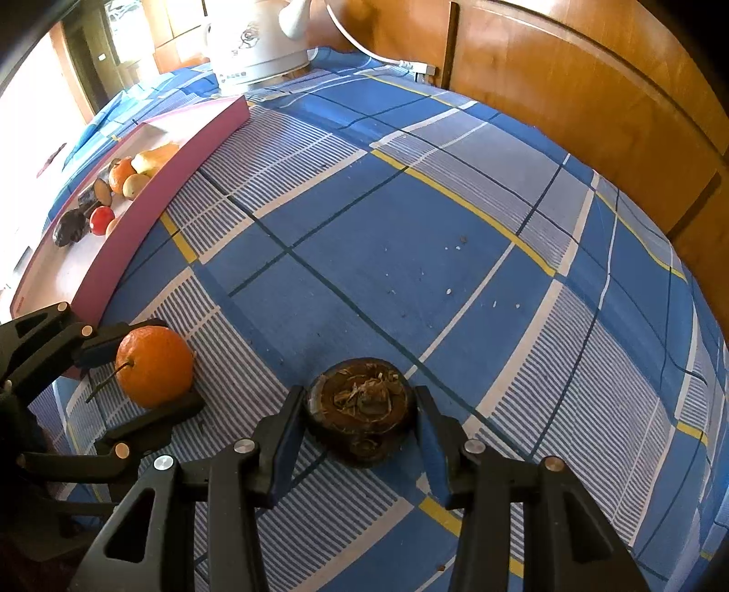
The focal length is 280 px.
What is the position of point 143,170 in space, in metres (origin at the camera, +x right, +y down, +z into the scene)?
(-0.189, -0.129, 0.166)

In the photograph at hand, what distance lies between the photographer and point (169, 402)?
0.102 metres

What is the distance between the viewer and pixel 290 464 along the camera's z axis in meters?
0.084

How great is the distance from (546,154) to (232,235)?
0.311 metres

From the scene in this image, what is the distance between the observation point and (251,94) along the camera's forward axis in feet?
0.879

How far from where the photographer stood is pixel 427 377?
127 millimetres

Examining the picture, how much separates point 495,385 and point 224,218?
0.194m

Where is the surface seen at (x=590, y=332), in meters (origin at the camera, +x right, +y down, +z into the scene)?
(0.149, 0.009, 0.134)

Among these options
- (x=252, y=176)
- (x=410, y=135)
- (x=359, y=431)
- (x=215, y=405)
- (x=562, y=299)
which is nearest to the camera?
(x=359, y=431)

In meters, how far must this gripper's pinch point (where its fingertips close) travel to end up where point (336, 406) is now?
0.030

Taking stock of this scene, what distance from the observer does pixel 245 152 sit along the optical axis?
20.2 cm

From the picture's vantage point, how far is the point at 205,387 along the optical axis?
4.80 inches

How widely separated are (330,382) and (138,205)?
183 millimetres

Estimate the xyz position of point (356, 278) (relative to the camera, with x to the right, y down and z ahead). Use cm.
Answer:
(-0.1, -2.1, 14.9)

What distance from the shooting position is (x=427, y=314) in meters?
0.140

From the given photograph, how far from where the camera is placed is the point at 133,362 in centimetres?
9.1

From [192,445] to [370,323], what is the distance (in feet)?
0.359

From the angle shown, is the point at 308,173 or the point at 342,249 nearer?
the point at 342,249

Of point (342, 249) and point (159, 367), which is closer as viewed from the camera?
point (159, 367)

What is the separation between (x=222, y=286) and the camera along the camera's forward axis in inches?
5.72

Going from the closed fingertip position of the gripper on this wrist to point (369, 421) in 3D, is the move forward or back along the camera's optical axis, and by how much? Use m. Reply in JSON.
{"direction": "back", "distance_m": 0.031}

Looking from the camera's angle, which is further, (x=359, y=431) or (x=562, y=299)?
(x=562, y=299)

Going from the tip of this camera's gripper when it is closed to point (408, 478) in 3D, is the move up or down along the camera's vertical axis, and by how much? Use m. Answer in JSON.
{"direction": "down", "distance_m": 0.034}

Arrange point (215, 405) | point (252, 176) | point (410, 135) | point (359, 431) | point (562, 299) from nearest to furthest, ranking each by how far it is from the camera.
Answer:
point (359, 431)
point (215, 405)
point (562, 299)
point (252, 176)
point (410, 135)

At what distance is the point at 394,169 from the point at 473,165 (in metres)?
0.070

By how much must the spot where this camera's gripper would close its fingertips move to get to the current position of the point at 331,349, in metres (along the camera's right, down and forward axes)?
(-0.014, -0.021, 0.003)

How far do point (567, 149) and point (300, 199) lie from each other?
1.142 feet
